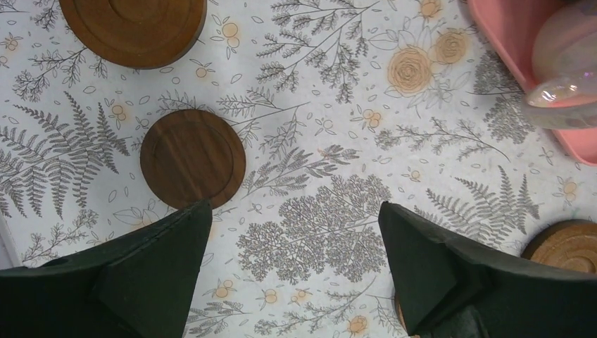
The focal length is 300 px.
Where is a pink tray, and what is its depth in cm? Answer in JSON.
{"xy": [510, 19], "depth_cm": 25.8}
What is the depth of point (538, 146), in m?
0.283
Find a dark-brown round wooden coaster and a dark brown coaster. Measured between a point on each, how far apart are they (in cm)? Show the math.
Dark-brown round wooden coaster: at (193, 161), depth ≈ 26.1 cm
Dark brown coaster: at (562, 248), depth ≈ 29.1 cm
Difference in the image plane ≈ 35.7 cm
Depth difference = 29.1 - 26.1 = 3.0 cm
Distance = √(difference in the image plane² + depth difference²) = √(35.7² + 3.0²) = 35.8 cm
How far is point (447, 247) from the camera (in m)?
0.087
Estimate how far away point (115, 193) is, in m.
0.268
